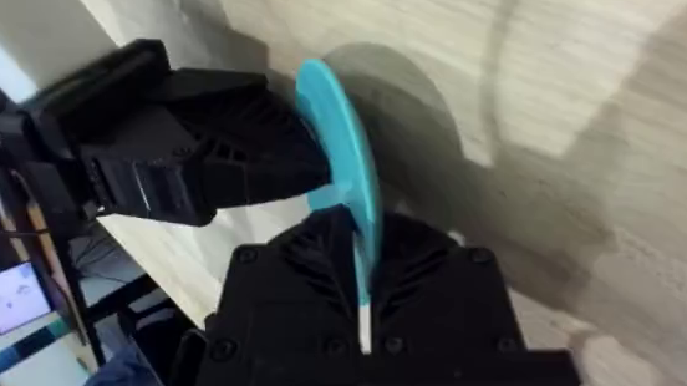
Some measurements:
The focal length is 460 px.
1. Could you check which is nearer to the camera, the point at (433, 375) or the point at (588, 252)?
point at (433, 375)
2. Please identify which of the point at (497, 181) and the point at (74, 217) is nearest the camera.
point at (497, 181)
3. What's the camera's distance to the point at (509, 225) (metres)? Just the number.
0.188
